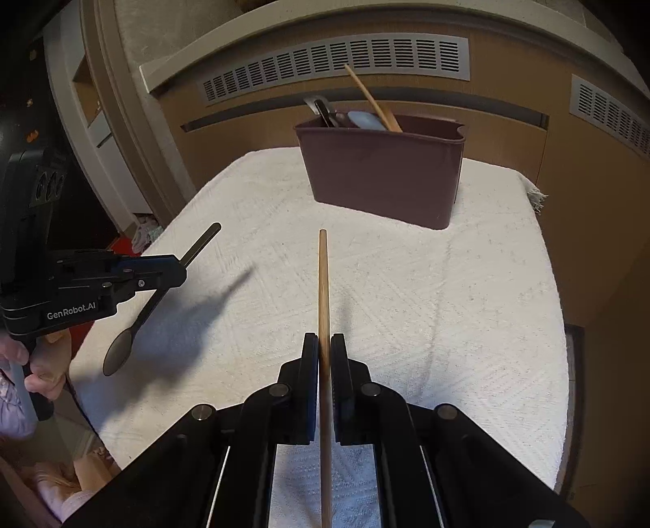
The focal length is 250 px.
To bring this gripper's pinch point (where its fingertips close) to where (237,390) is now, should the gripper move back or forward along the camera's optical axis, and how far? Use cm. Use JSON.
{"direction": "forward", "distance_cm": 4.2}

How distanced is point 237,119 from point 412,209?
48.5 centimetres

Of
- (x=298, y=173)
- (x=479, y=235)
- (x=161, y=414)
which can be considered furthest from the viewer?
(x=298, y=173)

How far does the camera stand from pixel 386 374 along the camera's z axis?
16.2cm

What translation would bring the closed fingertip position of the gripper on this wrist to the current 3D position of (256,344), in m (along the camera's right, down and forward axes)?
(-0.057, 0.020, 0.067)

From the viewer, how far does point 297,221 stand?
29.6cm

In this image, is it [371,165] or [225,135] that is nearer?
[371,165]

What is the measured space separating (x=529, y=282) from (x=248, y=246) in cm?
30.7

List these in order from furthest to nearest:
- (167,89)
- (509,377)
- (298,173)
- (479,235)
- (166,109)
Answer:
(166,109)
(167,89)
(298,173)
(479,235)
(509,377)

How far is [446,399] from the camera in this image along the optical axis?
140 millimetres

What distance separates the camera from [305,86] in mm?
376

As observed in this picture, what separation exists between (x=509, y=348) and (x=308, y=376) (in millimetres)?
166

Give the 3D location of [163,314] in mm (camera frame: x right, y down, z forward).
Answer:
(-178, 43, 235)

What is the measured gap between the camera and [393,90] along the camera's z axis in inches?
13.15

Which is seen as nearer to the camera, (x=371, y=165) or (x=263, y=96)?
(x=371, y=165)

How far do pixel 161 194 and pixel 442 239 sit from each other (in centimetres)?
76.7

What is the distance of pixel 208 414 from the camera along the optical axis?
0.202ft

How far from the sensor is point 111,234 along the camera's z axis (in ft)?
4.813

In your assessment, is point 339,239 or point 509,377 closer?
point 509,377

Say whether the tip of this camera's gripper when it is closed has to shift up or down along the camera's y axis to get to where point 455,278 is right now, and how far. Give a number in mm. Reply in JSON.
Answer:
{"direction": "up", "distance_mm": 34}

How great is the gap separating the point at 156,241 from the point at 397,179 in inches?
14.46

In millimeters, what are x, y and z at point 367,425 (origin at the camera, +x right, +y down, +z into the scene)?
(14, 47, 68)

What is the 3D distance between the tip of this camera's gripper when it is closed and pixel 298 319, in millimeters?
80

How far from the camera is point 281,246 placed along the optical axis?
271 mm

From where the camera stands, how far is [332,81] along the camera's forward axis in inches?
13.92

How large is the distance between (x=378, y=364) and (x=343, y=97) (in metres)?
0.450

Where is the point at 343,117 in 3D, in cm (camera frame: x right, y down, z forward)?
(2.5, -20.5, 27.6)
